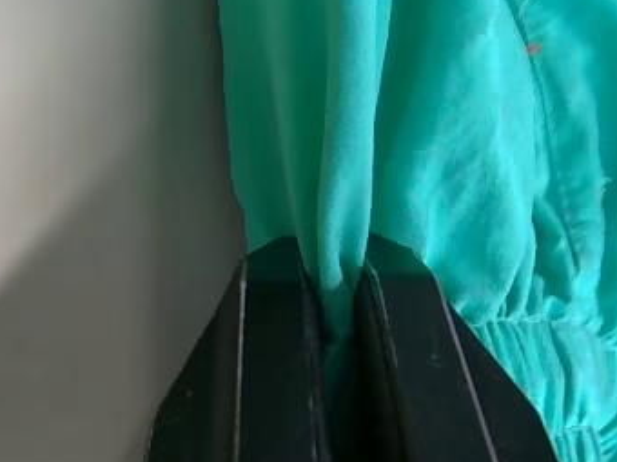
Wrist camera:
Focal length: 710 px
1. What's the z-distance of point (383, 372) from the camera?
approximately 6.5 centimetres
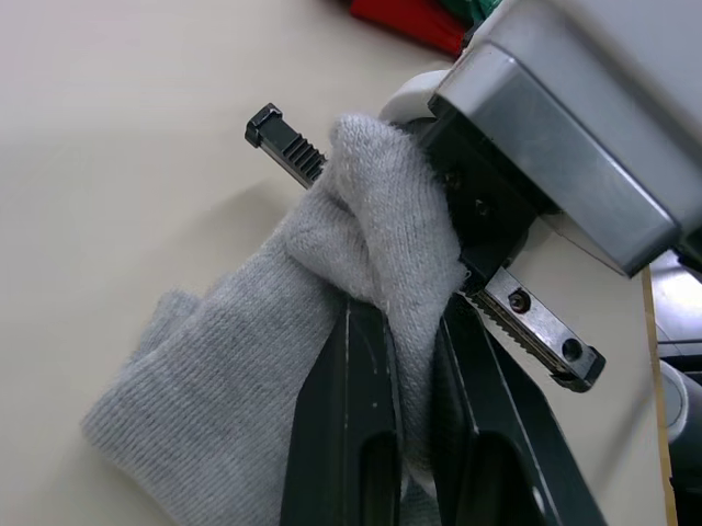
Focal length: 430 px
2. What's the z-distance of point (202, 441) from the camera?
approximately 8.1 centimetres
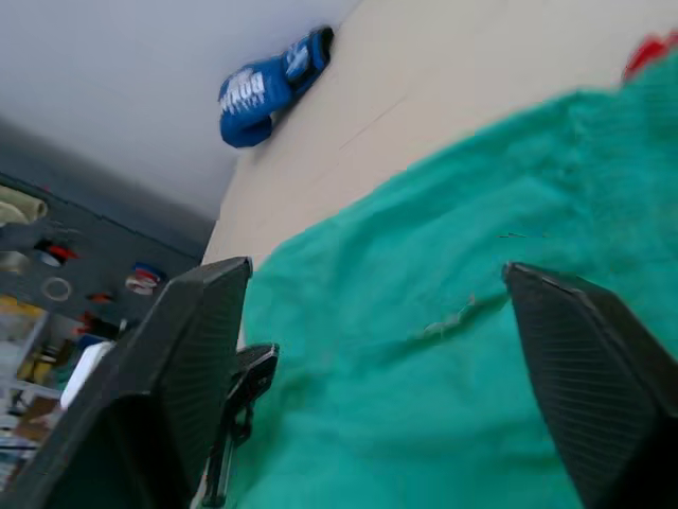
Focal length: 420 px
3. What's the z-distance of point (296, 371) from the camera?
approximately 31.3 centimetres
